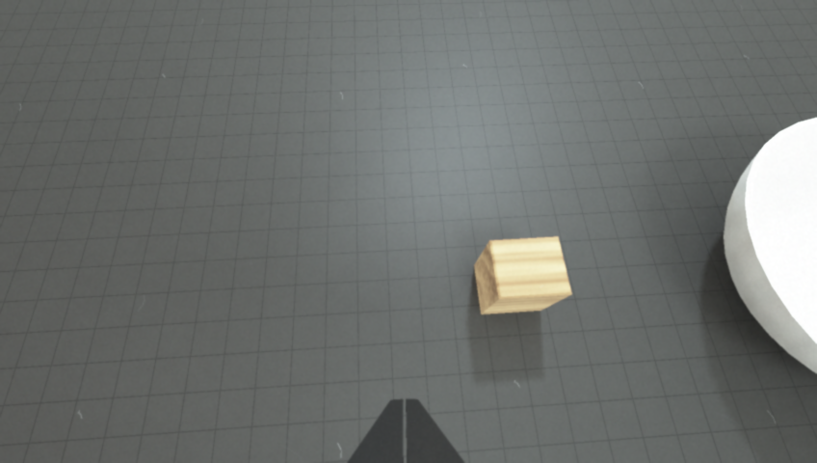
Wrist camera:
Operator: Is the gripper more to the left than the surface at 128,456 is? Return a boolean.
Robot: False
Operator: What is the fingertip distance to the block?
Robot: 8 centimeters
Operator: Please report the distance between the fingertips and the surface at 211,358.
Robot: 12 centimeters
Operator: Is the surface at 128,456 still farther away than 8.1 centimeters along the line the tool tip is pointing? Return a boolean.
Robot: False
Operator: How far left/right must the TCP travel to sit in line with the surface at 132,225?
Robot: Left 17 centimeters
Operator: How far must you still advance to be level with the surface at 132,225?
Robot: 10 centimeters
